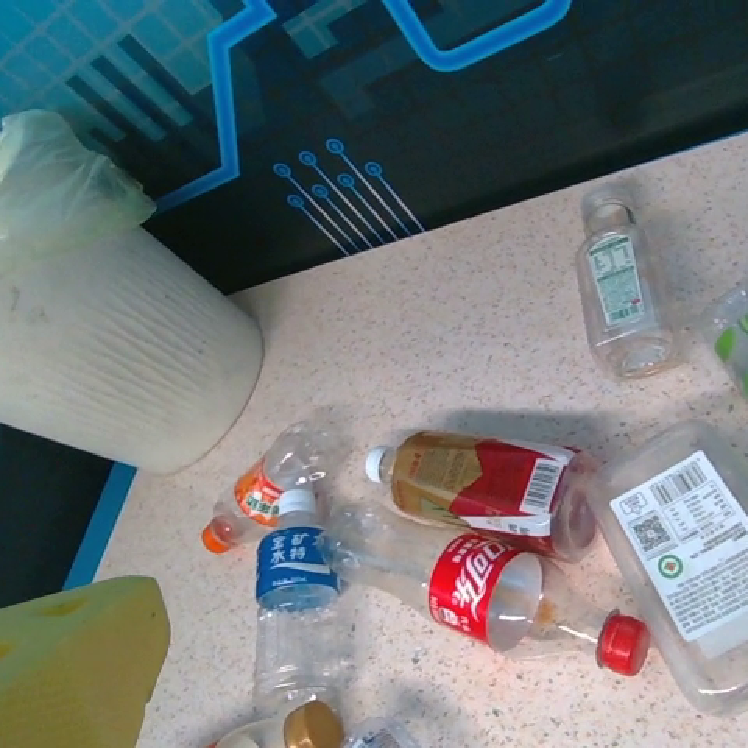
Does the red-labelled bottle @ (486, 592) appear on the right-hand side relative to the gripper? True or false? True.
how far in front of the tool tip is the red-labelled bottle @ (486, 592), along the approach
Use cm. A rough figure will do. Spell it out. Twenty centimetres.
